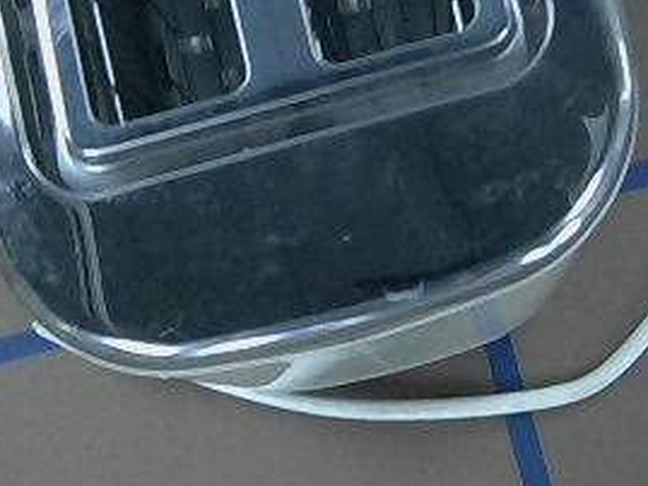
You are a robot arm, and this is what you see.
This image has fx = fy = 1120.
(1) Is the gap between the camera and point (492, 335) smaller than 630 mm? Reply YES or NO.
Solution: YES
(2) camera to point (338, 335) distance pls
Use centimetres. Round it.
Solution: It's roughly 24 cm from the lens.
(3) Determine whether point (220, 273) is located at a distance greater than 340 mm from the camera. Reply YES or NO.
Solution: NO
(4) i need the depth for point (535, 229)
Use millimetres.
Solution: That's 234 mm.
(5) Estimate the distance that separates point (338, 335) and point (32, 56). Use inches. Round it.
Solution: Best guess: 4 in.
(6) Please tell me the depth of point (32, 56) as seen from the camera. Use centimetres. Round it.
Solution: It's about 26 cm away.
